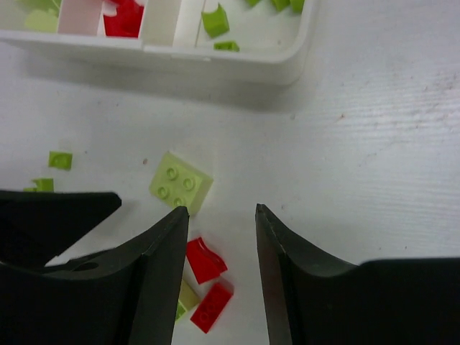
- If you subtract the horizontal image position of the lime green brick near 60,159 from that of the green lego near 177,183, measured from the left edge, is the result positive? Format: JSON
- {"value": "yes"}
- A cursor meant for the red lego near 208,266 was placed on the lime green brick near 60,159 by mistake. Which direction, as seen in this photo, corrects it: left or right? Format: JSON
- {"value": "right"}
